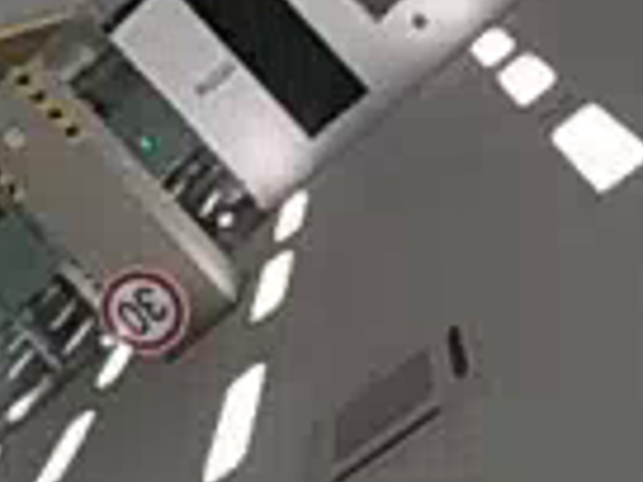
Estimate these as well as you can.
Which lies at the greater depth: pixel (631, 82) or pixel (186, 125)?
pixel (186, 125)

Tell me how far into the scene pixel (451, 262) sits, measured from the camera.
17.5 ft

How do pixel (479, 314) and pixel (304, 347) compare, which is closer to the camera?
pixel (479, 314)

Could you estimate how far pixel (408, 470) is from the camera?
12.6 ft

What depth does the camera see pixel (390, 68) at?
30.0 ft

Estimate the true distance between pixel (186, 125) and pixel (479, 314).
16.8 ft

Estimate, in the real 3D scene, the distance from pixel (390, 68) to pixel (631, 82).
12.3 ft

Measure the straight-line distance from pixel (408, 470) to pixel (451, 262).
5.5 ft

